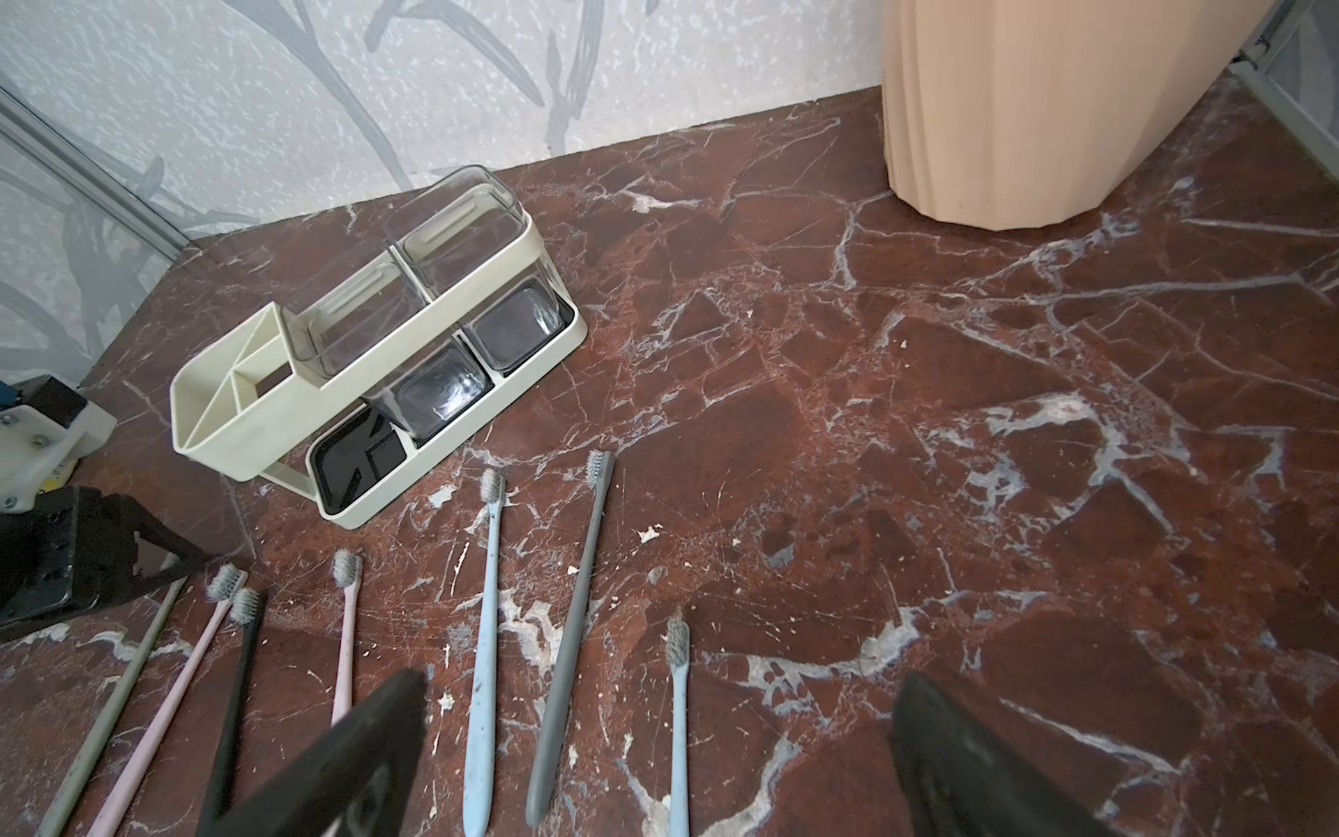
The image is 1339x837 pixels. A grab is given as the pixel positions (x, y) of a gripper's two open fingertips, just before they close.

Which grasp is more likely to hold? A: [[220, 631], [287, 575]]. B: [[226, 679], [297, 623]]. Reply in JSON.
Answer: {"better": "A", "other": "misses"}

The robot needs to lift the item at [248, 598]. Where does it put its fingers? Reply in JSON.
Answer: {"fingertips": [[241, 650], [268, 577]]}

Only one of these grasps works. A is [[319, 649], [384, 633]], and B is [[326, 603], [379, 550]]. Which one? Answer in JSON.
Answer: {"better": "A", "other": "blocked"}

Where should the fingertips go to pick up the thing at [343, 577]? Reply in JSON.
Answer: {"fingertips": [[325, 643], [377, 617]]}

